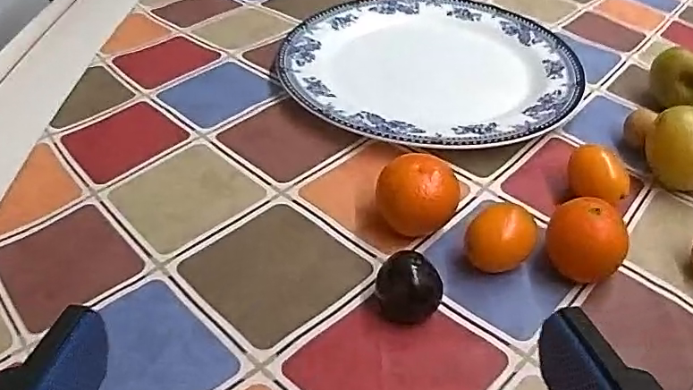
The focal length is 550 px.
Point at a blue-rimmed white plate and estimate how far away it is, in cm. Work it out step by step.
Pixel: (401, 69)
Opposite edges: (278, 54), (584, 86)
Apparent span = √((584 − 278)² + (86 − 54)²) = 308 px
Actual span ≈ 21.7 cm
Distance from the camera = focal length × actual span ÷ apparent span = 550 × 21.7 ÷ 308 = 38.8 cm
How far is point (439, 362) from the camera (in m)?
0.208
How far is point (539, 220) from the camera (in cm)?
26.8
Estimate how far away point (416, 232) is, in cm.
25.2
